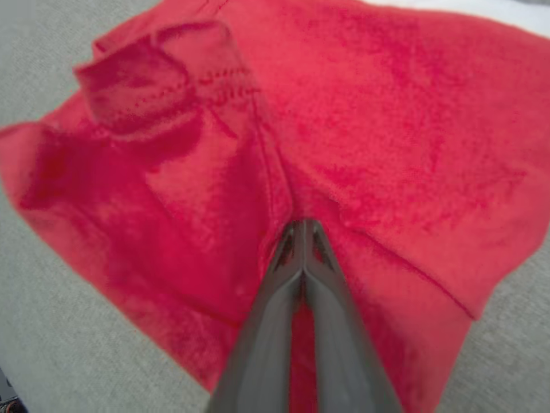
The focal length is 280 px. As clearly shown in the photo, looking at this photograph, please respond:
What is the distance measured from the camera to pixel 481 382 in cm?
8.9

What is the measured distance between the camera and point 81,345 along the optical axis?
13.6 cm

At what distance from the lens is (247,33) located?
0.427 ft

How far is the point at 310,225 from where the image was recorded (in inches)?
3.90

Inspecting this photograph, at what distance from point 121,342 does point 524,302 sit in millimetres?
163

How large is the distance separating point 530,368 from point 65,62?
0.923ft

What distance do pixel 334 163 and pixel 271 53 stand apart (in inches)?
2.30

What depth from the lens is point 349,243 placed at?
0.11 meters

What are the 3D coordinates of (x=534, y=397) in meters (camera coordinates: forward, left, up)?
(0.084, -0.085, -0.063)

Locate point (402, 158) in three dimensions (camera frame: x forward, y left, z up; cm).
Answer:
(10.4, -4.8, 1.8)

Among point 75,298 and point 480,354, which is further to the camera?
point 75,298

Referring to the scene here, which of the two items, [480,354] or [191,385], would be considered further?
[191,385]

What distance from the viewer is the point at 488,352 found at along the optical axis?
0.09 metres

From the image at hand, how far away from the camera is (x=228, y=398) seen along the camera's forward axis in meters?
0.05

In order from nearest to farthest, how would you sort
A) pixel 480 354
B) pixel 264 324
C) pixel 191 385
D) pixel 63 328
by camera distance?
pixel 264 324
pixel 480 354
pixel 191 385
pixel 63 328

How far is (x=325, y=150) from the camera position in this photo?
0.11 metres

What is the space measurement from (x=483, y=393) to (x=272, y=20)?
0.551 feet

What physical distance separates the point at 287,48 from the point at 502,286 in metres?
0.13

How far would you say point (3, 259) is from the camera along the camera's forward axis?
0.16 m

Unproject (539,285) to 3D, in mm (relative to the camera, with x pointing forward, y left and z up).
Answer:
(91, -93, -28)

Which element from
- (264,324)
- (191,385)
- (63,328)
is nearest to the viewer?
(264,324)

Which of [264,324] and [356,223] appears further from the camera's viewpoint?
[356,223]

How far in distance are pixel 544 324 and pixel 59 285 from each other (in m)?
0.21
